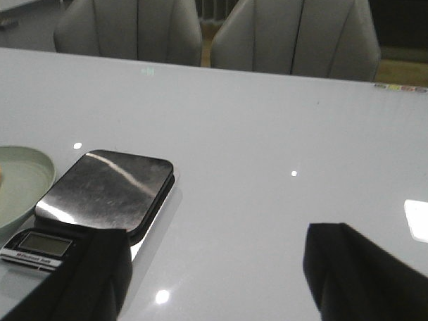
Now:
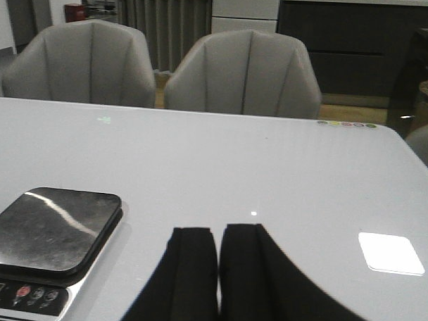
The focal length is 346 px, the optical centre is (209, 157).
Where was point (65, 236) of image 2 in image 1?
[123, 199]
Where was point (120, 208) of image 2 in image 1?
[172, 173]
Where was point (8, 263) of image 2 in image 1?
[74, 222]
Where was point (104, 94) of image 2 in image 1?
[150, 49]
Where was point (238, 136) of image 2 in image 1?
[288, 100]
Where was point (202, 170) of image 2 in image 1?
[250, 135]
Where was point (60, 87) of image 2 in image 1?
[108, 41]
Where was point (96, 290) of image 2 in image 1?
[152, 251]
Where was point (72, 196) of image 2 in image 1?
[128, 159]
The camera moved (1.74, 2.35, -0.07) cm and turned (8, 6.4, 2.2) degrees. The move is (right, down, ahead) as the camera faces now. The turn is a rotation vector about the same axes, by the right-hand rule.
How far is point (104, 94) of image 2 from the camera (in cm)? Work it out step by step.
In image 1: (150, 49)
Lens distortion: small
Without the rotation = (150, 49) rotated by (-8, -6.4, -2.2) degrees = (109, 101)
Parallax in y = 101 - 94 = 7 px, too small to triangulate
Depth by eye ≈ 118.2 cm
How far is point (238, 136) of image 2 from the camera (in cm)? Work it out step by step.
In image 1: (288, 100)
Lens distortion: small
Without the rotation = (288, 100) rotated by (-8, -6.4, -2.2) degrees = (246, 147)
Parallax in y = 147 - 136 = 11 px
Pixels from centre = 147 - 157 = -10 px
Depth = (focal length × move down - pixels from centre × move ahead) / parallax = (346 × 2.35 - (-10) × (-0.07)) / 11 = (813.1 - 0.7) / 11 = 812.4 / 11 = 73.9 cm
